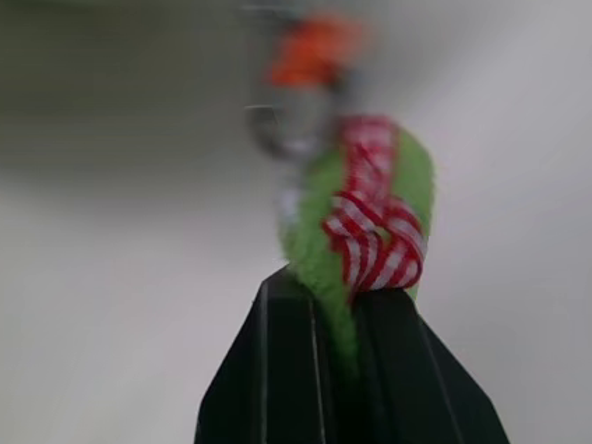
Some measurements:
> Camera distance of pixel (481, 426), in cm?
6.3 cm
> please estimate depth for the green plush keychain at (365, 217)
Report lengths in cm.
7.6 cm
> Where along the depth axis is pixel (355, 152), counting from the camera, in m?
0.079 m
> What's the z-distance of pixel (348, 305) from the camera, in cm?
7.3 cm
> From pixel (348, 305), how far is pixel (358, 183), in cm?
1.7 cm
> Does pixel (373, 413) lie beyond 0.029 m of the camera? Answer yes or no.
yes
